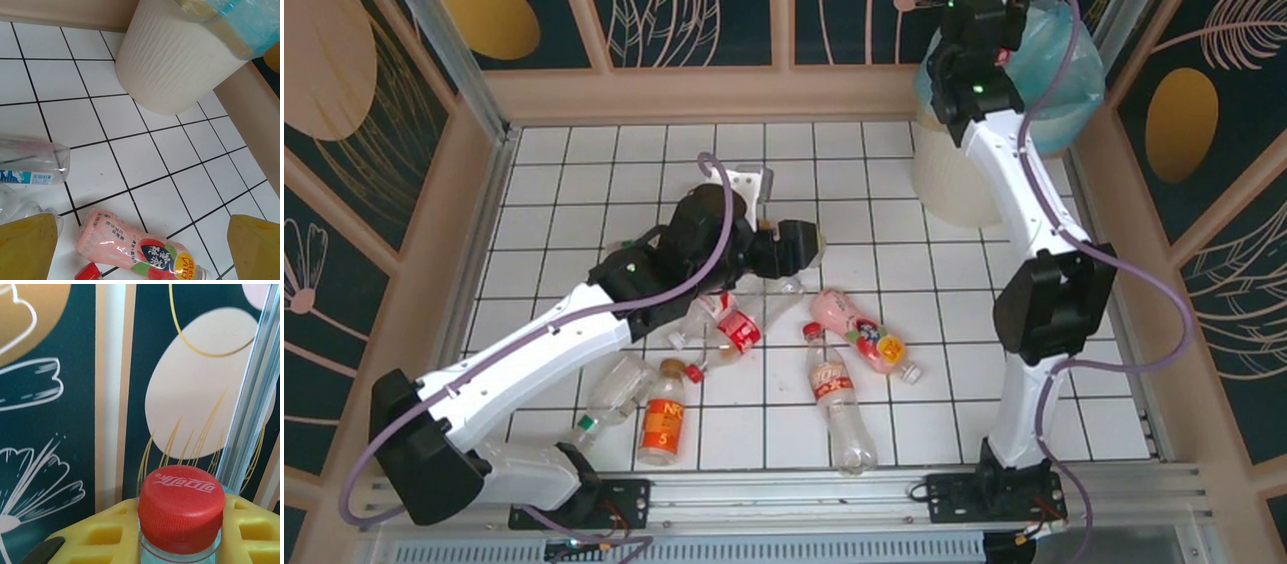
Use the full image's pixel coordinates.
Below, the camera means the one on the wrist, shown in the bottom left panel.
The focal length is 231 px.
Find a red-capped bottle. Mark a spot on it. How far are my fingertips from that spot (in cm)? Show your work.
Where the fingertips would meet: pixel (178, 511), depth ~ 9.3 cm
Red-capped bottle: pixel (181, 508), depth ~ 7.1 cm
Ahead = object depth - fingertip depth = 7.1 - 9.3 = -2.2 cm
Right of the fingertips ~ 0.1 cm
Down from the fingertips ~ -0.9 cm
Straight-line distance = sqrt(ahead**2 + right**2 + down**2) = sqrt((-2.2)**2 + 0.1**2 + (-0.9)**2) = 2.4 cm
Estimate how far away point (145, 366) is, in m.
0.292
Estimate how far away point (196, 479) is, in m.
0.085
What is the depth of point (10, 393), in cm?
22.6
